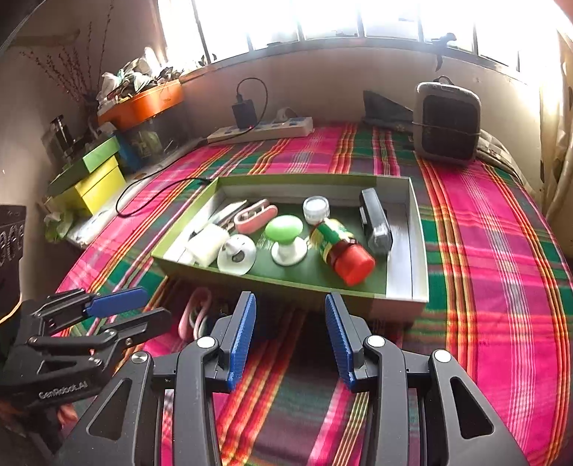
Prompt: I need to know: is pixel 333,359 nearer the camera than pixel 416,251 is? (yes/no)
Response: yes

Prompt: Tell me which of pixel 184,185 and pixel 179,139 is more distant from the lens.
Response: pixel 179,139

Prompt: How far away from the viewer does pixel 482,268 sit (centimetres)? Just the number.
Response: 15.7

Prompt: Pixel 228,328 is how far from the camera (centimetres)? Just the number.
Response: 8.7

